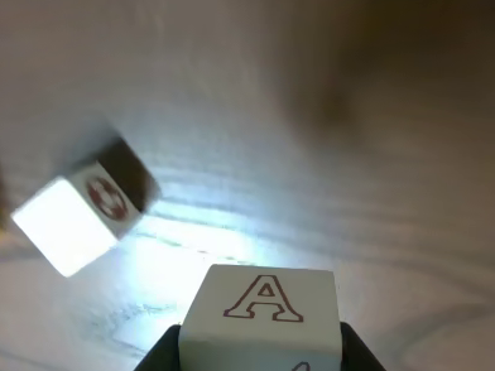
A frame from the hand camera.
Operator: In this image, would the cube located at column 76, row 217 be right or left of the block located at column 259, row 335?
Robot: left
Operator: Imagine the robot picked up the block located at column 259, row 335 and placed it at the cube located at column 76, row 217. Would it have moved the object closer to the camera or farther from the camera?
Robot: farther
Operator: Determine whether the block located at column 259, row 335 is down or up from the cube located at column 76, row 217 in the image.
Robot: down
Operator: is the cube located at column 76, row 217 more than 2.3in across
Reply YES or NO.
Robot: NO
